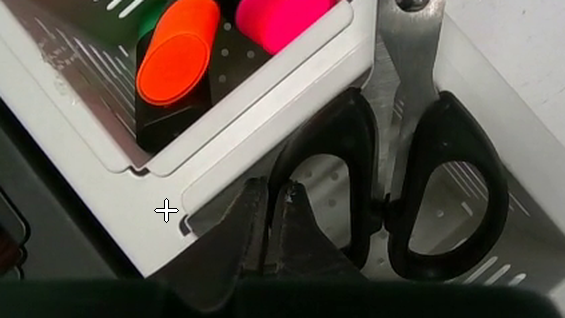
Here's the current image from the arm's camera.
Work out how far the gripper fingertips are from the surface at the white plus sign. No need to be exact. 3 cm
